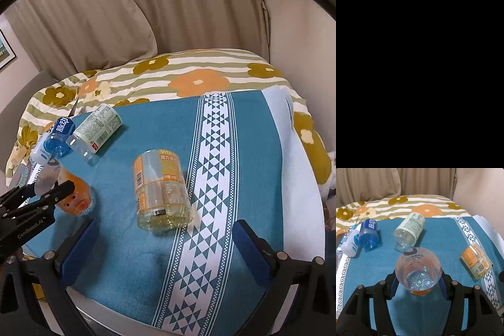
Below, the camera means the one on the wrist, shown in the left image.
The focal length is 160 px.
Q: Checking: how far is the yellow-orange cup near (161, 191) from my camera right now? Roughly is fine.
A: 15 cm
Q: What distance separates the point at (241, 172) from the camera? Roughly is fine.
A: 20 cm
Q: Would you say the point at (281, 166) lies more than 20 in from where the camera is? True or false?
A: false
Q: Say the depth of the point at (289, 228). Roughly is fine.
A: 11 cm
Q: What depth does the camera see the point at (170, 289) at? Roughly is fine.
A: 14 cm
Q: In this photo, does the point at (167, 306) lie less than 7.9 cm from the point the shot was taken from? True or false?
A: false
